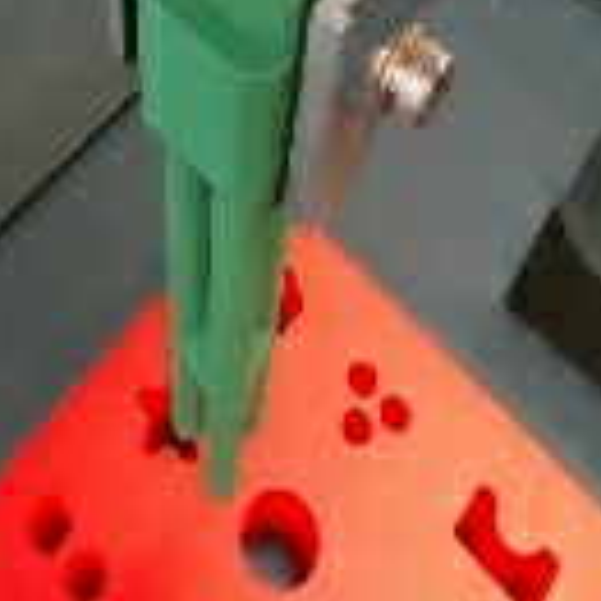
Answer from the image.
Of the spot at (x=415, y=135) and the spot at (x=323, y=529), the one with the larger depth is the spot at (x=415, y=135).
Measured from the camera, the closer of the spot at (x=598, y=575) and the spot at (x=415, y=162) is the spot at (x=598, y=575).
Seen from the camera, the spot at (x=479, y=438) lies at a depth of 36.3 centimeters.
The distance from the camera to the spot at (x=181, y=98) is 12.9 centimeters.
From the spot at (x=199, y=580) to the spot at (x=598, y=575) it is 17.6 centimeters.
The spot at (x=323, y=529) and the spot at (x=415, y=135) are 23.9 centimeters apart.
